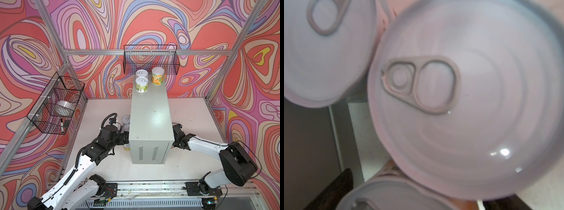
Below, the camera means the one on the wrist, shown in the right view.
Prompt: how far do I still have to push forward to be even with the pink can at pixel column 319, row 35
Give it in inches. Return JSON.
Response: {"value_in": 0.7}

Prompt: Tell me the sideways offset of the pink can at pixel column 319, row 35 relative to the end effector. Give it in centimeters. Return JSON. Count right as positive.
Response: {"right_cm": -4.7}

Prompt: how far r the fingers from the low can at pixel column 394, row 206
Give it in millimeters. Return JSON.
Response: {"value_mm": 34}

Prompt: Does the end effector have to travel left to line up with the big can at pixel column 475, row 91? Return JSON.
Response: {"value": false}

